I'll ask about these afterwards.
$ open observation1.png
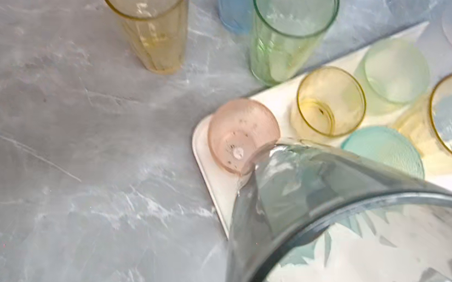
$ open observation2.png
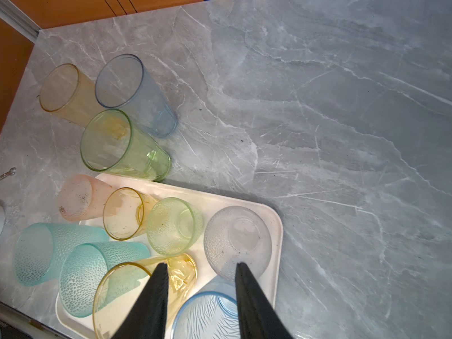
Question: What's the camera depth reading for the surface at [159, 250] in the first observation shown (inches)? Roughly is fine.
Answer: 17 inches

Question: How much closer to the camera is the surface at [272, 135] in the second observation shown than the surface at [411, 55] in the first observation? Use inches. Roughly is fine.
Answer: 2 inches

